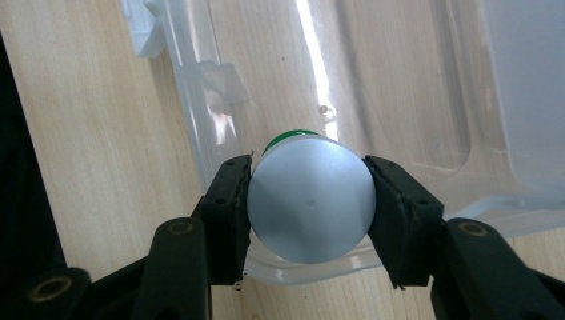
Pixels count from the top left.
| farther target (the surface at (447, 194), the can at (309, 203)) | The surface at (447, 194) |
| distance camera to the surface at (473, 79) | 8.7 in |
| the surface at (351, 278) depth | 9.0 in |
